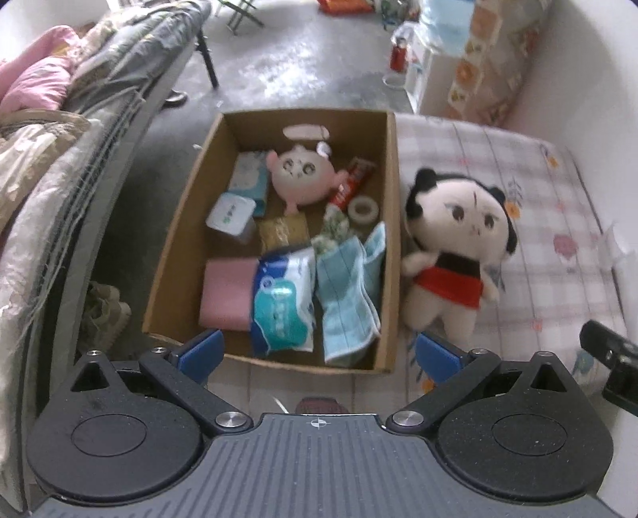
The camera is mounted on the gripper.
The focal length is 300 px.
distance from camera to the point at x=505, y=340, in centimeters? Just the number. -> 35.4
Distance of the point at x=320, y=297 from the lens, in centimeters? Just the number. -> 39.1
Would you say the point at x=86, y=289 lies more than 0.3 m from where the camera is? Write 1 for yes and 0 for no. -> 1
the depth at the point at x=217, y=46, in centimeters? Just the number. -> 146.2
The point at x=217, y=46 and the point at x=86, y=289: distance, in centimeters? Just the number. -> 169.0
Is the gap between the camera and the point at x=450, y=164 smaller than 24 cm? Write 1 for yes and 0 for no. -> 0
